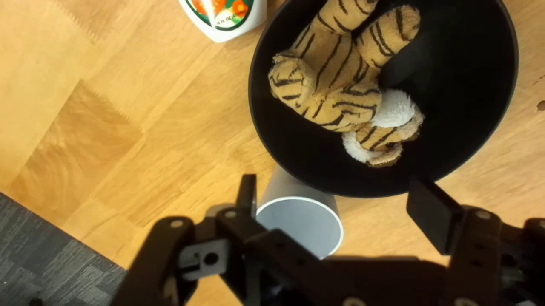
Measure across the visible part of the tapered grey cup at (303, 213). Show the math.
Actual span ≈ 7.6 cm
Edges: (264, 192), (343, 235)
Span in pixels = √((343 − 264)² + (235 − 192)²) = 90 px
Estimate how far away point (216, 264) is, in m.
0.12
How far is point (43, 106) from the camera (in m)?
0.33
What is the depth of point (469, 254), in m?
0.09
